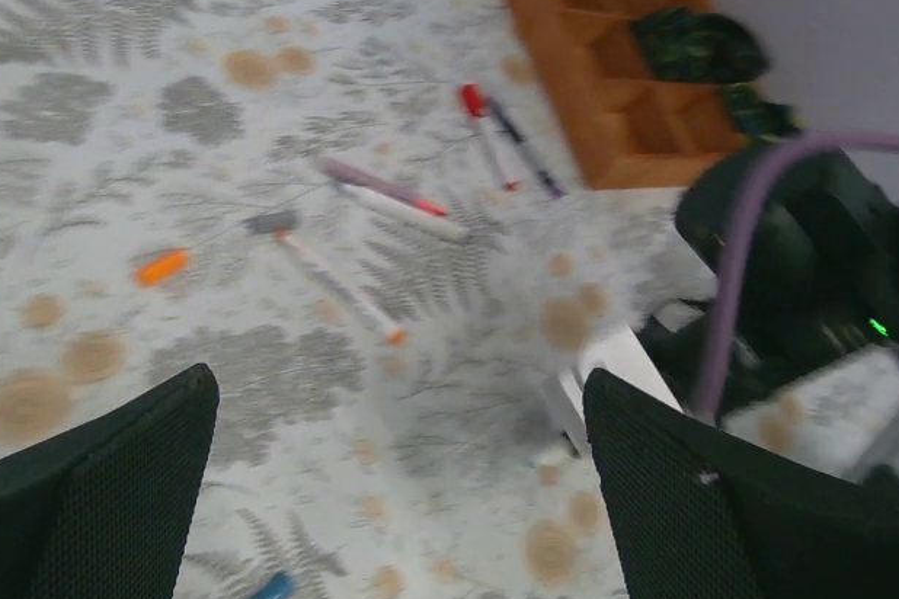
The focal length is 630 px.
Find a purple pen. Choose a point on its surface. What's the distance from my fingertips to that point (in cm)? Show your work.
Where the fingertips would meet: pixel (402, 377), depth ≈ 14.9 cm
Purple pen: pixel (342, 172), depth ≈ 46.3 cm
Forward = object depth − fingertip depth = 46.3 − 14.9 = 31.4 cm
Right of the fingertips ≈ -4.9 cm
Down from the fingertips ≈ -11.2 cm
Total distance = √(forward² + right² + down²) = √(31.4² + (-4.9)² + (-11.2)²) = 33.7 cm
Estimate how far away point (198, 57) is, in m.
0.46
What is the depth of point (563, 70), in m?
0.58
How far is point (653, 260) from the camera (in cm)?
56.8
